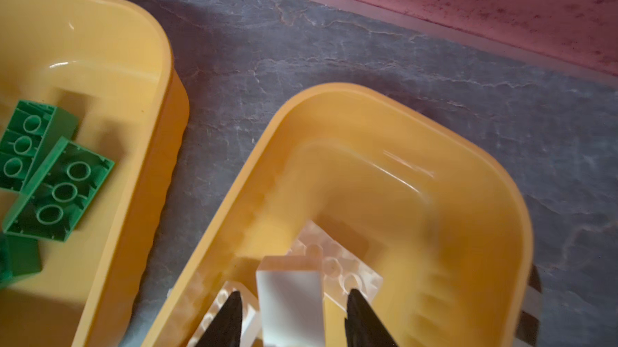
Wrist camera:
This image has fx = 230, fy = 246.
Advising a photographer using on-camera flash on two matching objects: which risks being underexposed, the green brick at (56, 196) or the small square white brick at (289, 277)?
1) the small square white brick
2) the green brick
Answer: 2
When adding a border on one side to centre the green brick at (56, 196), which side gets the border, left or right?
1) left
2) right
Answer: 1
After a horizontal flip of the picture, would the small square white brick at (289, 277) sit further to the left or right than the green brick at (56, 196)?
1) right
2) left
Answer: 2
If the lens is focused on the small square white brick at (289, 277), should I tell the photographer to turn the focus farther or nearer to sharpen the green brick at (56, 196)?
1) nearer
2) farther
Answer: 2
